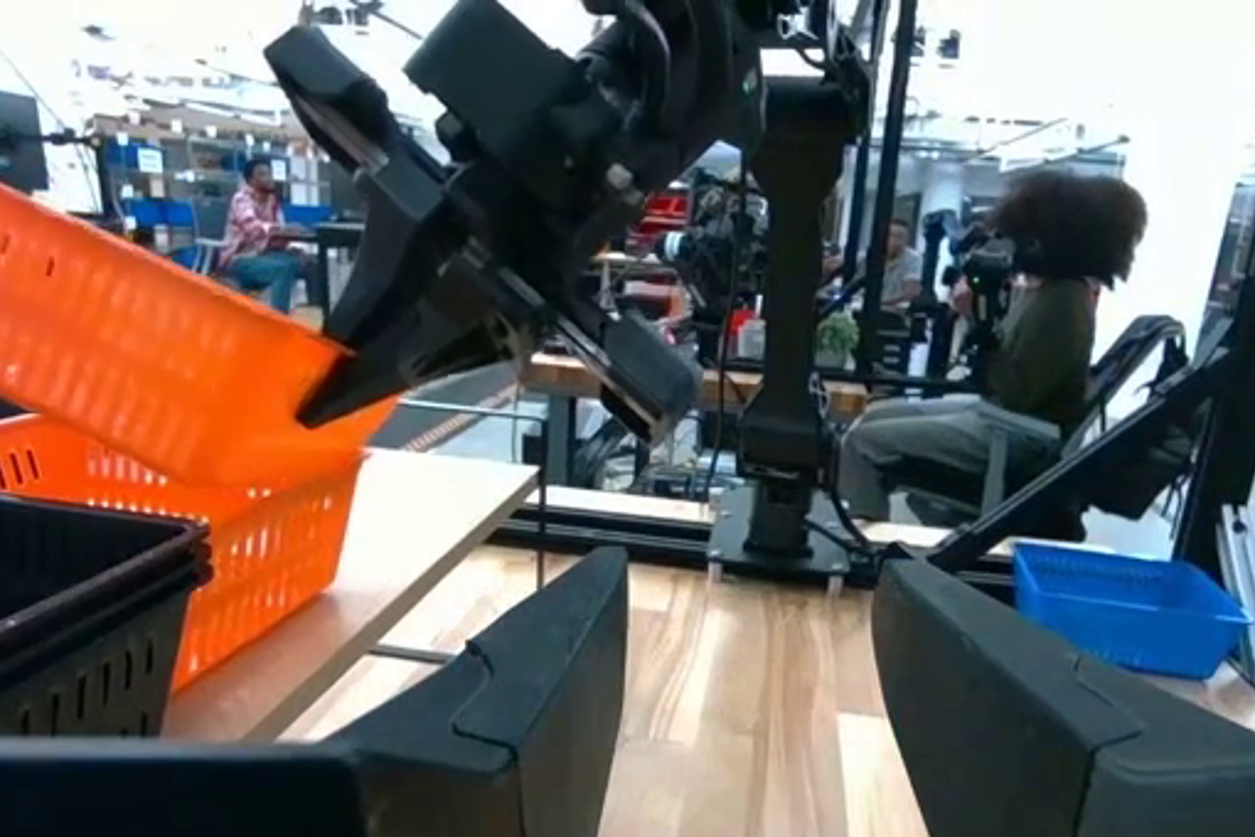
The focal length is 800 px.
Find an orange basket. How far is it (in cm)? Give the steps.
Location: (134, 353)
Opposite edges: (72, 427), (152, 255)
Apparent span = √((152 − 72)² + (427 − 255)²) = 190 px
Real span ≈ 6.0 cm
Distance = focal length × real span ÷ apparent span = 800 × 6.0 ÷ 190 = 25.3 cm
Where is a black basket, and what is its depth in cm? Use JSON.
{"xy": [25, 675], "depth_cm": 16.5}
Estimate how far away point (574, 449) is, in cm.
188.6
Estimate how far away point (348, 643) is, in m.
0.30
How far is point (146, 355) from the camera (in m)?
0.24
